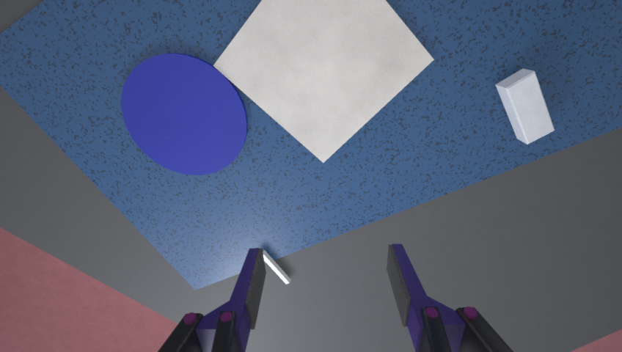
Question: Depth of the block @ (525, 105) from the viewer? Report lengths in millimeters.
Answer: The camera is 198 millimeters from the block @ (525, 105).

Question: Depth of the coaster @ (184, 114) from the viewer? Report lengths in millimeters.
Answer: The camera is 216 millimeters from the coaster @ (184, 114).

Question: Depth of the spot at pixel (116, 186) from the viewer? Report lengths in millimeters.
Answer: The camera is 251 millimeters from the spot at pixel (116, 186).

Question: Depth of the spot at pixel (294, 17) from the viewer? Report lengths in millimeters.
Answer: The camera is 187 millimeters from the spot at pixel (294, 17).

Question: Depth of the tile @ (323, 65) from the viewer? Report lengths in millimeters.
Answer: The camera is 200 millimeters from the tile @ (323, 65).

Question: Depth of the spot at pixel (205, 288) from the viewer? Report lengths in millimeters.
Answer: The camera is 306 millimeters from the spot at pixel (205, 288).

